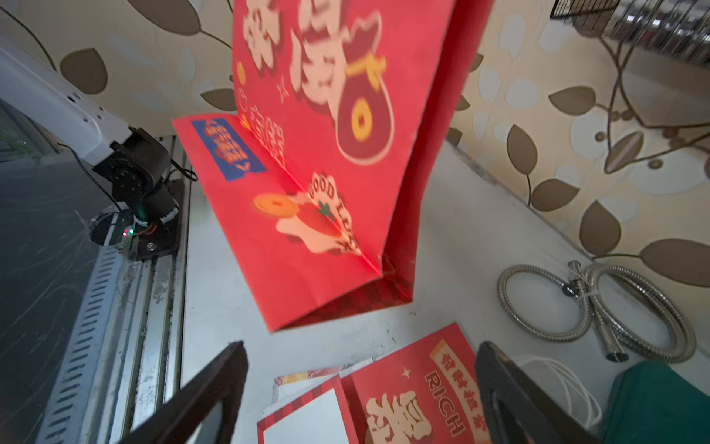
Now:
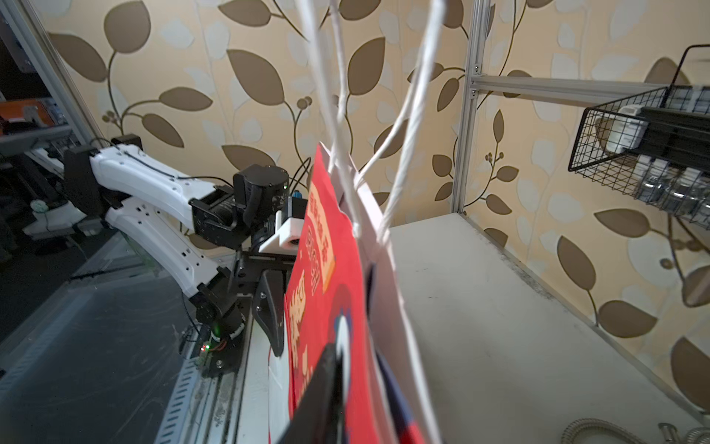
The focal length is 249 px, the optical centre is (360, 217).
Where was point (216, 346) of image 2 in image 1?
[142, 230]
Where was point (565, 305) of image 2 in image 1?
[506, 190]
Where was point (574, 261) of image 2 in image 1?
[520, 147]
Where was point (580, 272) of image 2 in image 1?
[523, 158]
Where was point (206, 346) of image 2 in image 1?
[130, 231]
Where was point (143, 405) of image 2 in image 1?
[49, 292]
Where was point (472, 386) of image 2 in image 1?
[425, 251]
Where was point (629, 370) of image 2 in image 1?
[549, 233]
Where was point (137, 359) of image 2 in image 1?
[30, 250]
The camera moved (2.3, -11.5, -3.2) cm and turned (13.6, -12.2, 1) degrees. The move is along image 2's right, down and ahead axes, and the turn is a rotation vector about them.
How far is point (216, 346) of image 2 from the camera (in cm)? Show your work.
Same point in image 1: (142, 230)
Lens distortion: small, but non-square pixels can throw off triangulation
Depth by eye ≈ 53.4 cm
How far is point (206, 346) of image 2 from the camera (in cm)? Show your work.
Same point in image 1: (130, 231)
Lens distortion: small, but non-square pixels can throw off triangulation
Depth by eye ≈ 53.4 cm
